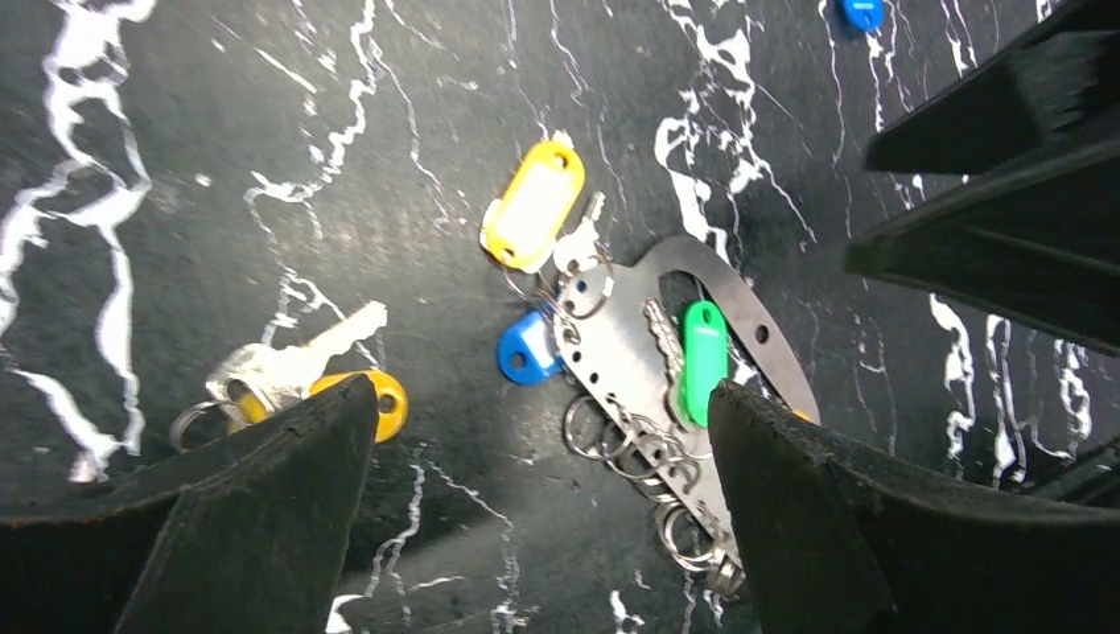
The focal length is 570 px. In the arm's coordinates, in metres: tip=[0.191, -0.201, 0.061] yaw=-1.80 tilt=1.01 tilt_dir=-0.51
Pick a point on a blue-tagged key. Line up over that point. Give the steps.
Blue-tagged key: pixel (530, 362)
Spot straight below the gripper: (484, 383)
Error right in the picture ≈ 0.015 m
Error up in the picture ≈ 0.008 m
Picture right, in the arm's axes = (cos(yaw), sin(yaw)) = (cos(-1.80), sin(-1.80)) = (-0.227, -0.974)
Picture up, in the arm's axes = (-sin(yaw), cos(yaw)) = (0.974, -0.227)
Move = error right * picture right + error up * picture up = 0.015 * (-0.227, -0.974) + 0.008 * (0.974, -0.227) = (0.004, -0.016) m
Target = tip + move = (0.191, -0.201) + (0.004, -0.016) = (0.195, -0.217) m
Distance to move = sqrt(0.004^2 + (-0.016)^2) = 0.016 m
Lined up before the move (within 0.02 m)? 0.016 < 0.02, so yes
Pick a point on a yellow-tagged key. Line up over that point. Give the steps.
Yellow-tagged key: pixel (523, 221)
Spot straight below the gripper: (484, 383)
Error right in the picture ≈ 0.011 m
Error up in the picture ≈ 0.055 m
Picture right, in the arm's axes = (cos(yaw), sin(yaw)) = (cos(-1.80), sin(-1.80)) = (-0.227, -0.974)
Picture up, in the arm's axes = (-sin(yaw), cos(yaw)) = (0.974, -0.227)
Move = error right * picture right + error up * picture up = 0.011 * (-0.227, -0.974) + 0.055 * (0.974, -0.227) = (0.051, -0.023) m
Target = tip + move = (0.191, -0.201) + (0.051, -0.023) = (0.242, -0.224) m
Distance to move = sqrt(0.051^2 + (-0.023)^2) = 0.056 m
Lined up before the move (within 0.02 m)? 0.056 >= 0.02, so no
